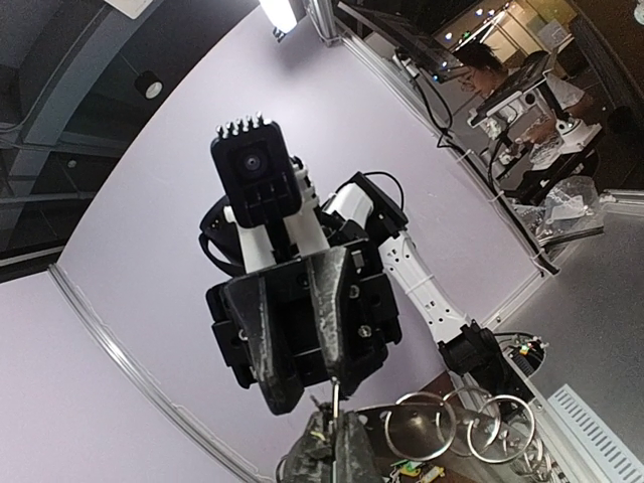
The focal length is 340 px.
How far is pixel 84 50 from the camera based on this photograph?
1436 mm

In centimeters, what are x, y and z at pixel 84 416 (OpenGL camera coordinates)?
(-61.6, -40.9, -61.7)

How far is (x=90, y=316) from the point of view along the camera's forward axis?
820mm

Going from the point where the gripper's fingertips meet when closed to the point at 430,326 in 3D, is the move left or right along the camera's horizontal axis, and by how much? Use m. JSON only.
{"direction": "right", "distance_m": 0.153}

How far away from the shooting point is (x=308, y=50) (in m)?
0.67

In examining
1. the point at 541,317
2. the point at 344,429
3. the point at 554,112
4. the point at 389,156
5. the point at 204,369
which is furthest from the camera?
the point at 554,112

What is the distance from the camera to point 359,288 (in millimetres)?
176

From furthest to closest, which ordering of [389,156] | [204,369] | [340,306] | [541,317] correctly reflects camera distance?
1. [204,369]
2. [389,156]
3. [541,317]
4. [340,306]

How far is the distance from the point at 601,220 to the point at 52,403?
4.452ft

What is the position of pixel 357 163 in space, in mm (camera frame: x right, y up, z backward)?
(55, 188, -707)

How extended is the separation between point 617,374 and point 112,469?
1.01 metres

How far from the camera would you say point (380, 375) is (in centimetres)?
75.0

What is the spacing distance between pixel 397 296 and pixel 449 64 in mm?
499

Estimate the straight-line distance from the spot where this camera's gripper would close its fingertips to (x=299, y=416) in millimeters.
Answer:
829

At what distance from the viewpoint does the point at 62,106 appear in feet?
5.44

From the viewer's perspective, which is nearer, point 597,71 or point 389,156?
point 389,156

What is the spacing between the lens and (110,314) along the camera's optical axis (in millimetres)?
827

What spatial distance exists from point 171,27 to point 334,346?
258.3 centimetres

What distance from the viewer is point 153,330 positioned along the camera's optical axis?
820 mm

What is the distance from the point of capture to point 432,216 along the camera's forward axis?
2.336ft

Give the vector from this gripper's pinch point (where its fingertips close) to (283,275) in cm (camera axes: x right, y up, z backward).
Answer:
(-2.5, 4.0, -7.6)

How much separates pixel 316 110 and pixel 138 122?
9.372 feet

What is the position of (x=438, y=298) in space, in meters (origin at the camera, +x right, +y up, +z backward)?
(0.166, -0.073, -0.509)

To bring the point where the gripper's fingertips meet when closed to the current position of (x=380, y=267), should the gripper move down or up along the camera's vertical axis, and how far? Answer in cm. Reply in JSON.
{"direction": "up", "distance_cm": 4.4}

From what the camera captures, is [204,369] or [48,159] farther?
[48,159]

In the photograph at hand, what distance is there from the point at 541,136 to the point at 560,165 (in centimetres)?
26.0

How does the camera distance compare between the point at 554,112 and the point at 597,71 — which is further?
the point at 597,71
